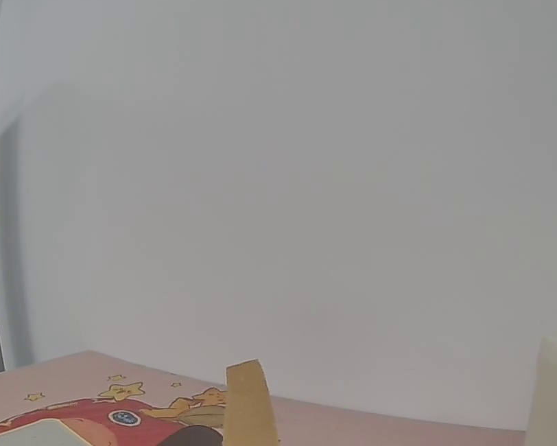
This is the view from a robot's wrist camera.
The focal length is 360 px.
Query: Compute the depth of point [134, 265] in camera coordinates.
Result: 704mm.
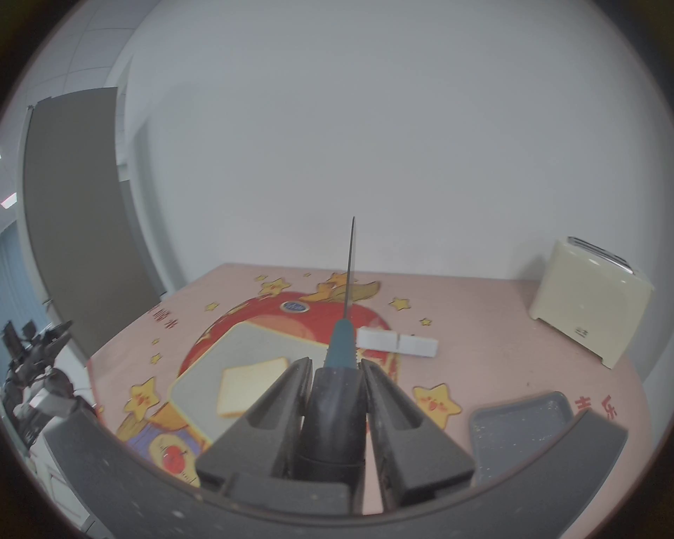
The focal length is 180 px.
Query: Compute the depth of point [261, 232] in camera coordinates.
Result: 538mm.
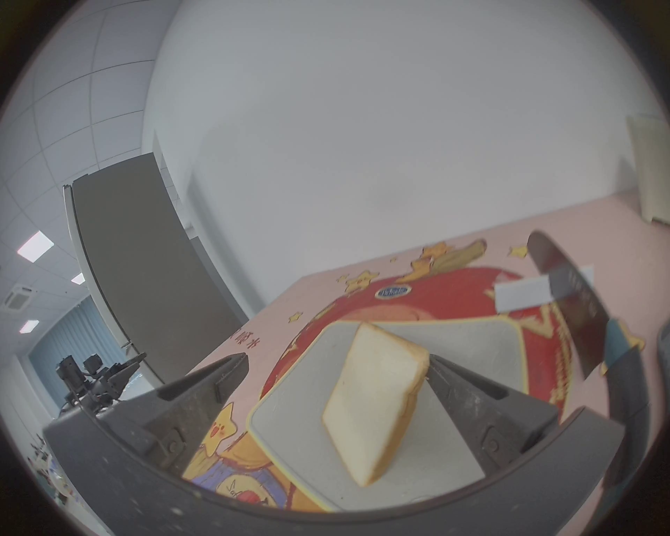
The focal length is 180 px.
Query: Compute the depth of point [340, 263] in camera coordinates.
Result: 566mm.
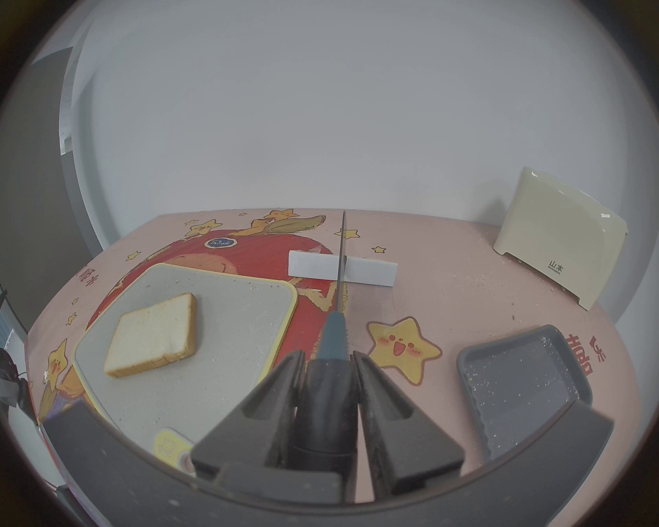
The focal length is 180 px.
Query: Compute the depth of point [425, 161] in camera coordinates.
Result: 316mm.
